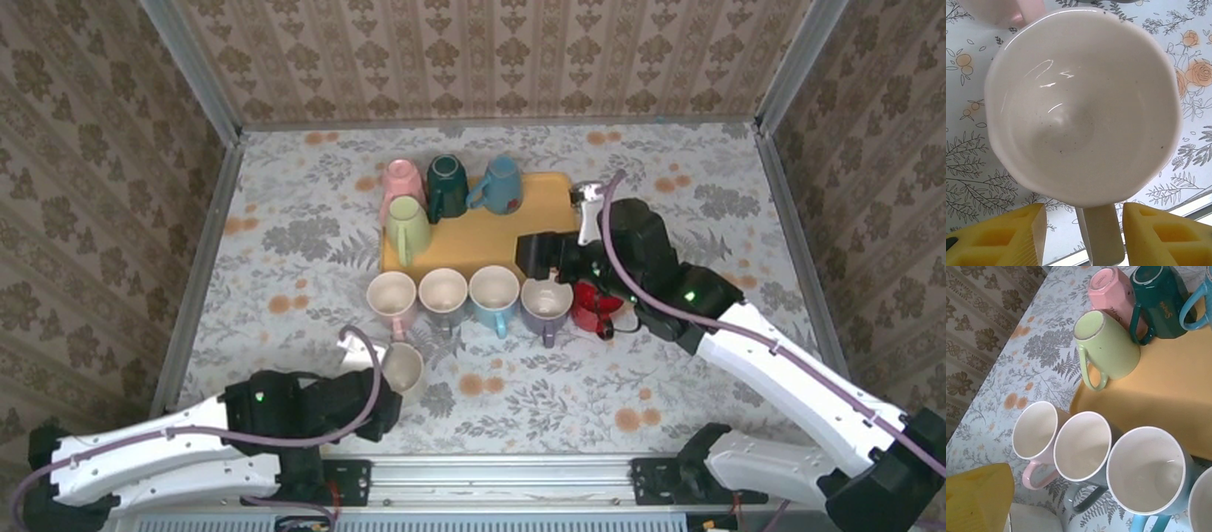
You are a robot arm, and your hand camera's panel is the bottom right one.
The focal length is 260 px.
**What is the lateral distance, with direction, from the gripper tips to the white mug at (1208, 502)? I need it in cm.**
right: 9.3 centimetres

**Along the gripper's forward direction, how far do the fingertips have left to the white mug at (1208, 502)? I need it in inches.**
4.2 inches

